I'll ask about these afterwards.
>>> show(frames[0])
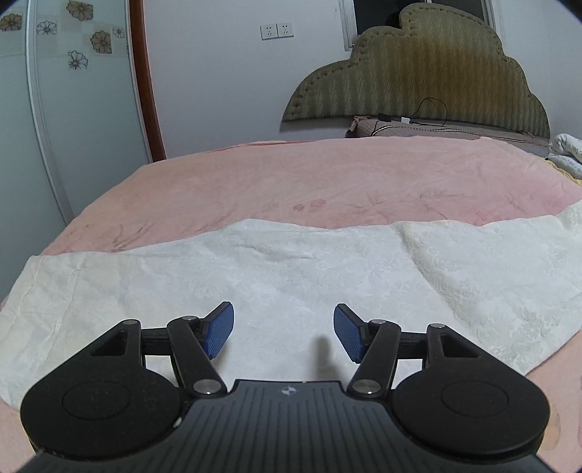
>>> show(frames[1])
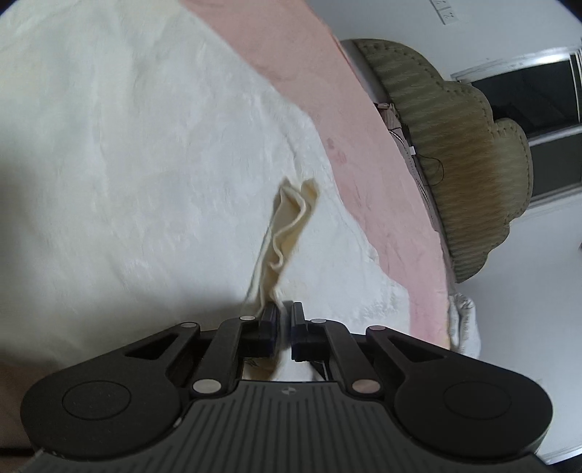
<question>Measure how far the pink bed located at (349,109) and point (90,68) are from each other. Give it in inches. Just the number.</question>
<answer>15.0</answer>
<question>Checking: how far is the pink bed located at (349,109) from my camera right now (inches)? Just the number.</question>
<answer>15.1</answer>
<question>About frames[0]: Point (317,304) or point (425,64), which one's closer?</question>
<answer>point (317,304)</answer>
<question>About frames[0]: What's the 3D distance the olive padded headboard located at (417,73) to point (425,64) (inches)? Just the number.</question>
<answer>3.2</answer>
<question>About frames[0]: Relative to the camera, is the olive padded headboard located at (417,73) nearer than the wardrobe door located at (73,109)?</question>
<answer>Nope.</answer>
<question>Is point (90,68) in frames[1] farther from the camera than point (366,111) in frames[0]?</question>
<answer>Nope.</answer>
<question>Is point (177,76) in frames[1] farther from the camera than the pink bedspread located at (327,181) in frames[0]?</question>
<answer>Nope.</answer>
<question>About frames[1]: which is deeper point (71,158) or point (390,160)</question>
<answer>point (390,160)</answer>
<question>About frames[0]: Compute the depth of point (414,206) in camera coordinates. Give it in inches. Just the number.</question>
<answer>13.5</answer>
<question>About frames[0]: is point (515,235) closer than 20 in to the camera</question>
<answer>Yep.</answer>
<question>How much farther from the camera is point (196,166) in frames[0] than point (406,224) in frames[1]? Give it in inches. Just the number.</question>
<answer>3.2</answer>
